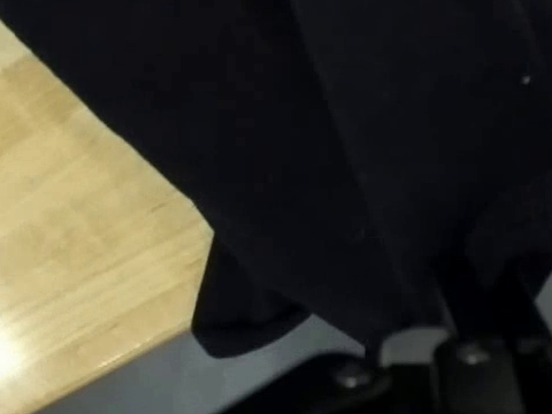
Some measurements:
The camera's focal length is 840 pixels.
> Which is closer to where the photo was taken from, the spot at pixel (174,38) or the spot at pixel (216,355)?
The spot at pixel (174,38)
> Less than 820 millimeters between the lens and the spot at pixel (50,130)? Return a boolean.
True
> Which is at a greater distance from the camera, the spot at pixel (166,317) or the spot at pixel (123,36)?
The spot at pixel (166,317)
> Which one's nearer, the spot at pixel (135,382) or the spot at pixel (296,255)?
The spot at pixel (296,255)
